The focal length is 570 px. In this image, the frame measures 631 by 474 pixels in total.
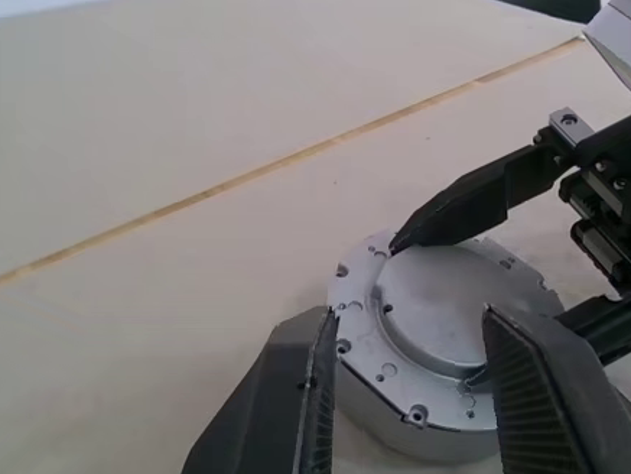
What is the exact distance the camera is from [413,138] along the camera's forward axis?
1.209ft

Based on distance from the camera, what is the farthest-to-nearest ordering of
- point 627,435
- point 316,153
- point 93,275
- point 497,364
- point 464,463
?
point 316,153
point 93,275
point 464,463
point 497,364
point 627,435

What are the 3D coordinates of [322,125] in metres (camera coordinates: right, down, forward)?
(0.005, -0.073, 0.379)

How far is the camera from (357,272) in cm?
21.5

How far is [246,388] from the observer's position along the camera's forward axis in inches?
2.79

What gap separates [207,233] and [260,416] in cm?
22.3

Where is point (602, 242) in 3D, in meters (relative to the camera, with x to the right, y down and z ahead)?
(0.097, 0.002, 0.184)

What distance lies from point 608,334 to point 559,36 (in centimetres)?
48.4

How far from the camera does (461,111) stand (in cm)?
40.3

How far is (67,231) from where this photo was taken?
0.926ft

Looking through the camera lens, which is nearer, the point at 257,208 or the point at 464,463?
the point at 464,463

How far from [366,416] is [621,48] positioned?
0.440 ft

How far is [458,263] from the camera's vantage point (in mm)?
211

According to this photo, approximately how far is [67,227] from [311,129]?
16.1cm

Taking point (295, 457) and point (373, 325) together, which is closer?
point (295, 457)

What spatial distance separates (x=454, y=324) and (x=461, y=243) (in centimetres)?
4.4

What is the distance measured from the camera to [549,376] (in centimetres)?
6.7

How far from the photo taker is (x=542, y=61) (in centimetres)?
49.1

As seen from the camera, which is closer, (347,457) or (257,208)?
(347,457)

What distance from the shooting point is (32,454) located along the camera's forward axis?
0.613ft

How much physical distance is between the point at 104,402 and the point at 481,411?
131 millimetres

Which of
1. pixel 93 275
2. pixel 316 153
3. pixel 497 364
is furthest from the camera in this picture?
pixel 316 153

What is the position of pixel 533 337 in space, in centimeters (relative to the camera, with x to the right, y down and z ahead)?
(3.0, 1.4, 7.6)
